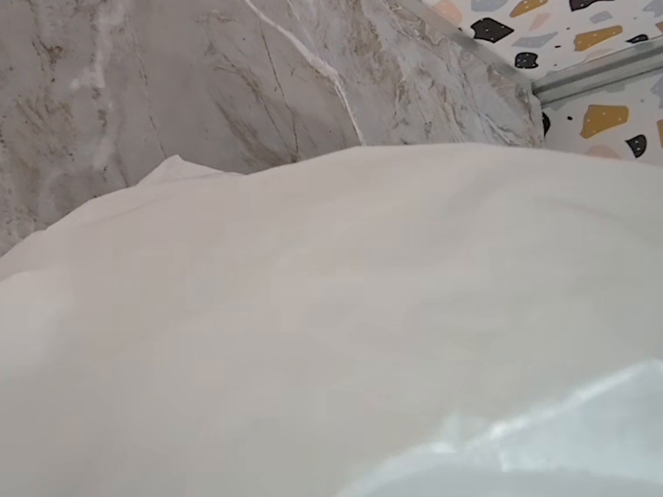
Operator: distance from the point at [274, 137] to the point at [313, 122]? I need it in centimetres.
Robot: Best guess: 5.0 cm.
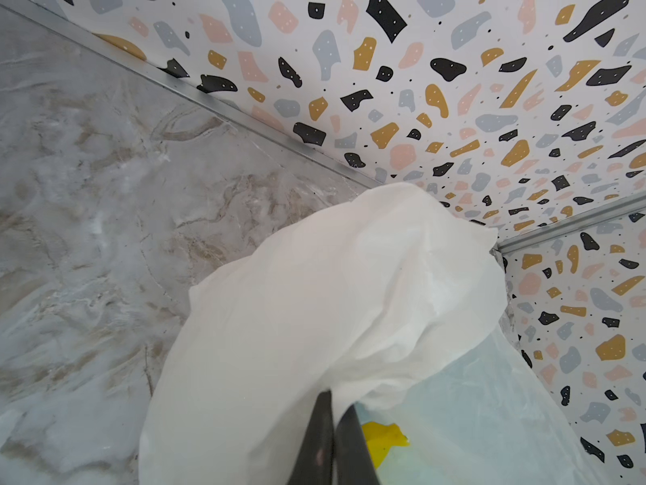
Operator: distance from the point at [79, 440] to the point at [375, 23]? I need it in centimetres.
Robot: Best guess: 48.3 cm.
